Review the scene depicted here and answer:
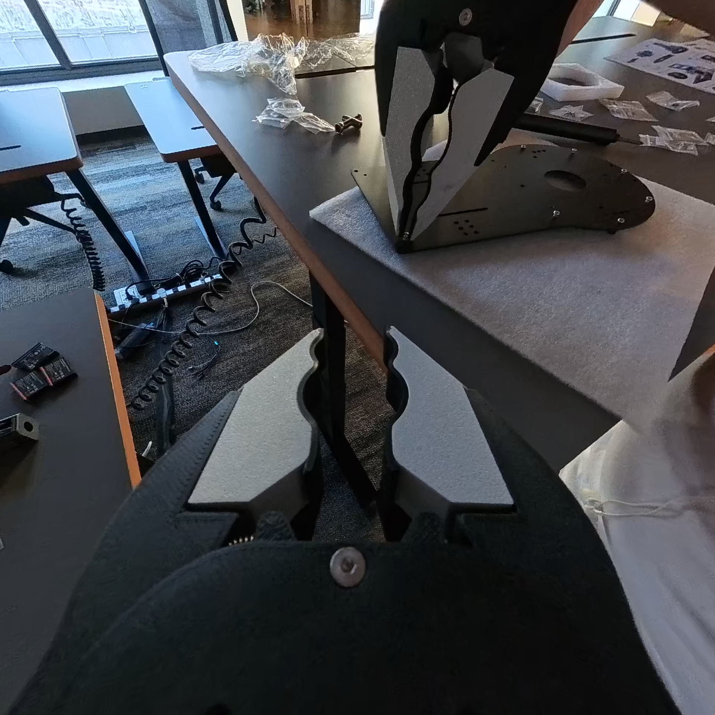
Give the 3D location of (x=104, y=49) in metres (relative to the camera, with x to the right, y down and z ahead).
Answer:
(-1.931, -2.349, 2.289)

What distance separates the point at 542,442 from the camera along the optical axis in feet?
0.536

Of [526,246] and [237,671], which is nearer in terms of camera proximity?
[237,671]

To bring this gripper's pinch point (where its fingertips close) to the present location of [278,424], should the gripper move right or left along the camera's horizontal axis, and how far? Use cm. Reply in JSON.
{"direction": "left", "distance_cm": 2.1}

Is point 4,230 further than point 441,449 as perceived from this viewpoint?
Yes

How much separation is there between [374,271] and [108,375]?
0.588 metres

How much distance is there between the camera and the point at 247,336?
4.837 ft

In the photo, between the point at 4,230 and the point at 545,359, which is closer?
the point at 545,359

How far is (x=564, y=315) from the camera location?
212 millimetres

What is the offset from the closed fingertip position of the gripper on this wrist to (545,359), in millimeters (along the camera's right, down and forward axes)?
(120, 16, 38)

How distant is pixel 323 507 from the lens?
106.6 centimetres

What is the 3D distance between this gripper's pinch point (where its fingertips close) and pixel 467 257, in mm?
141

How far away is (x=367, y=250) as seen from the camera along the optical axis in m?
0.239

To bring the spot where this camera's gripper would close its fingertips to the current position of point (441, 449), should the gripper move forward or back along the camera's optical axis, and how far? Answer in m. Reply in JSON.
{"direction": "back", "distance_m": 0.078}

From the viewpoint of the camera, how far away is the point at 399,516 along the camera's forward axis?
0.257 metres

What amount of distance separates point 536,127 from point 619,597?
499 mm

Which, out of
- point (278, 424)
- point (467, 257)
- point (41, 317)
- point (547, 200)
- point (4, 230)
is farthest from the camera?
point (4, 230)

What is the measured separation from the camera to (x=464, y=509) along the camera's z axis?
62 millimetres

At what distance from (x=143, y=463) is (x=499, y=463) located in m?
0.830

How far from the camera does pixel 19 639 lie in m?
0.361

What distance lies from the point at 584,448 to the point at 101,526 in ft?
1.932

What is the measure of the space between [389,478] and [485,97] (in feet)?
0.654

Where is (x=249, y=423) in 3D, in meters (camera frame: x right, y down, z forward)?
(-0.030, 0.018, 0.083)

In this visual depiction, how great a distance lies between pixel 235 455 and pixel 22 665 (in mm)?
562

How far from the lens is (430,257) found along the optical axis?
23.8 centimetres

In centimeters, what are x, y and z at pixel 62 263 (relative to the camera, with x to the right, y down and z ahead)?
(-164.9, -52.3, 167.4)

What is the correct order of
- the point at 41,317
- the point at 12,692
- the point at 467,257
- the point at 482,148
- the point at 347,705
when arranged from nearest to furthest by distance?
1. the point at 347,705
2. the point at 482,148
3. the point at 467,257
4. the point at 12,692
5. the point at 41,317
